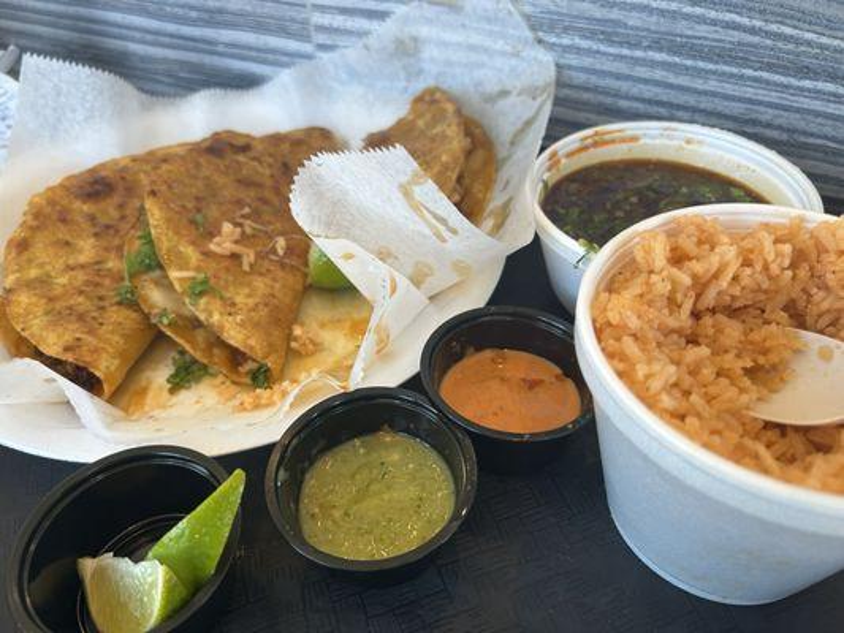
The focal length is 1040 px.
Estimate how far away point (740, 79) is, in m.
0.461
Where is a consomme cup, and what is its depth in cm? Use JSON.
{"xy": [654, 146], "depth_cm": 45.5}
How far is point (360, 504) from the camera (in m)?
0.366
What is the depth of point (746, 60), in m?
0.454
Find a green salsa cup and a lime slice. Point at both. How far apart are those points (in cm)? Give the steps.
Green salsa cup: at (357, 424), depth ≈ 38.5 cm
Lime slice: at (201, 535), depth ≈ 33.5 cm
Difference in the image plane ≈ 5.6 cm
Depth difference = 38.5 - 33.5 = 5.0 cm
Total distance = √(difference in the image plane² + depth difference²) = √(5.6² + 5.0²) = 7.5 cm
